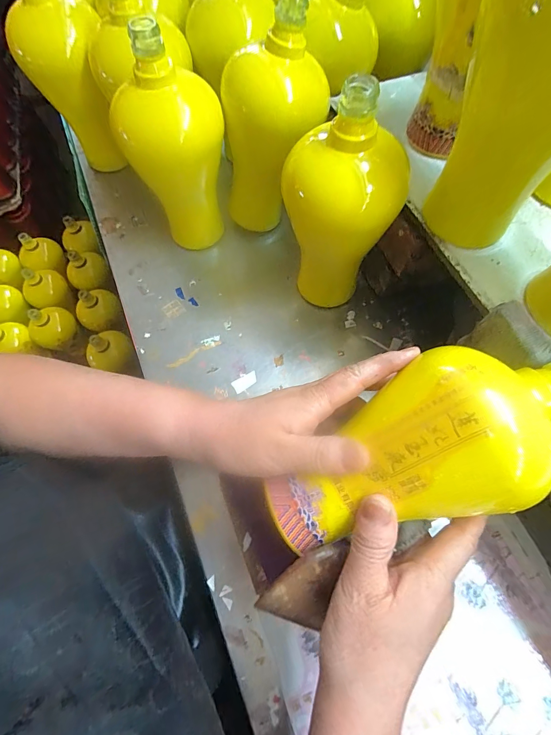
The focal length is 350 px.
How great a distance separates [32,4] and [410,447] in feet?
1.916

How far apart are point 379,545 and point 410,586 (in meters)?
0.028

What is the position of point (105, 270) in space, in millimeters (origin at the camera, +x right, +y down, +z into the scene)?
(-455, -260, 923)

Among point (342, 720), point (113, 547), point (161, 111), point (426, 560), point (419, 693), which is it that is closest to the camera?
point (342, 720)

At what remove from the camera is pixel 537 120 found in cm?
20.8

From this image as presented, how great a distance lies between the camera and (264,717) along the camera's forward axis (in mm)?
269

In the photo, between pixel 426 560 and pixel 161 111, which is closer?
pixel 426 560

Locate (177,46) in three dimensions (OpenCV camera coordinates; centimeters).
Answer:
(-10.9, -35.5, 38.7)

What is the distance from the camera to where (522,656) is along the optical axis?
10.91 inches

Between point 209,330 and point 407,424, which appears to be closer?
point 407,424

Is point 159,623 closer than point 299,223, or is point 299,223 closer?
point 159,623

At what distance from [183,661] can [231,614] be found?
8.3 centimetres

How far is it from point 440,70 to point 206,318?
315mm

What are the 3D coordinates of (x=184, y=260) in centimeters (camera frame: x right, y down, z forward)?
(-12.1, -14.1, 45.8)

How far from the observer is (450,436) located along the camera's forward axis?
0.603 feet

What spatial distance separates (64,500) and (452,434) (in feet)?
0.842

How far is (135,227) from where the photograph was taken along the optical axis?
0.486 m

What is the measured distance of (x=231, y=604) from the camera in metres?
0.299

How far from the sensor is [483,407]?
0.178m

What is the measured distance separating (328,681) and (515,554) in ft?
0.730

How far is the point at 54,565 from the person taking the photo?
0.200m

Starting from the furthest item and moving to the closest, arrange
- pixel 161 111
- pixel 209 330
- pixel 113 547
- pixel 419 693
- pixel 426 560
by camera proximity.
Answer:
1. pixel 209 330
2. pixel 161 111
3. pixel 419 693
4. pixel 113 547
5. pixel 426 560

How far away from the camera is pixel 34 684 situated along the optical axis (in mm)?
157
